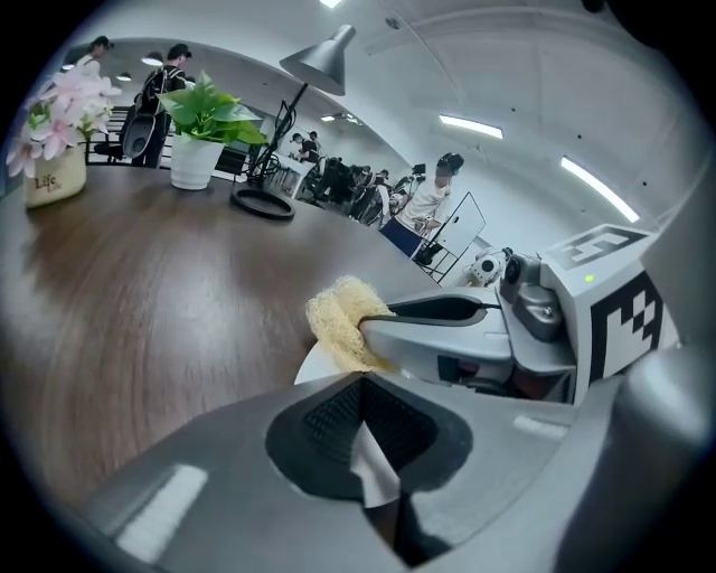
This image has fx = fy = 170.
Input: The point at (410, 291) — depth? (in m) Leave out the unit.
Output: 0.358
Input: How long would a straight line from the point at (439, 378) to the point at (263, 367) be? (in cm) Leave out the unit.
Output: 11.2
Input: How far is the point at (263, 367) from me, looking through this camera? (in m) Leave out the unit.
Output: 0.098
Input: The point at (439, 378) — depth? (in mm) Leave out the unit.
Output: 88
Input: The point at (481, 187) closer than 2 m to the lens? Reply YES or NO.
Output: NO
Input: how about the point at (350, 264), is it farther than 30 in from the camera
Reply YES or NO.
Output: NO
